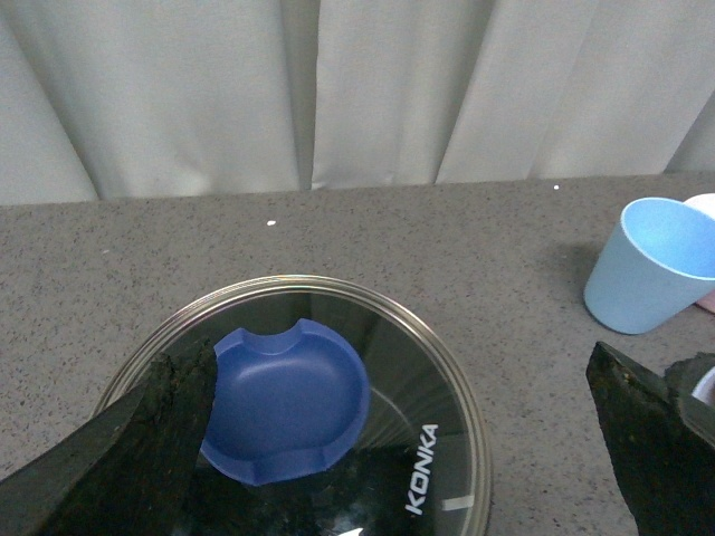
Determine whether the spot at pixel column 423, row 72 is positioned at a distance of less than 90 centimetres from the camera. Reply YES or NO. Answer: YES
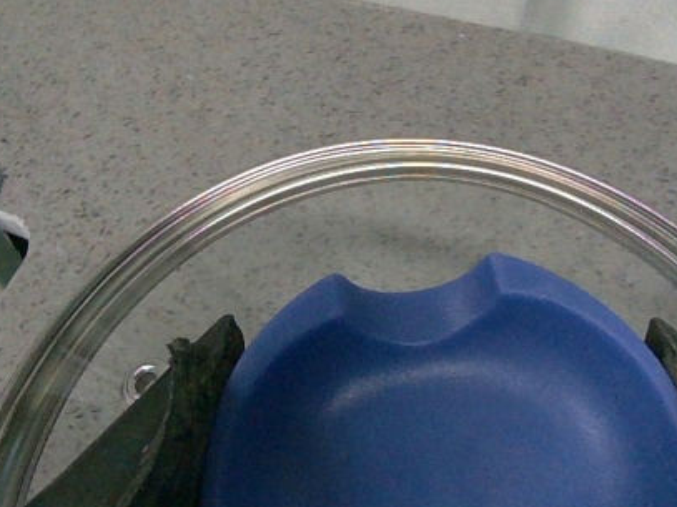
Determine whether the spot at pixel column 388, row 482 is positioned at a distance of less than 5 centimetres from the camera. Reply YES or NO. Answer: NO
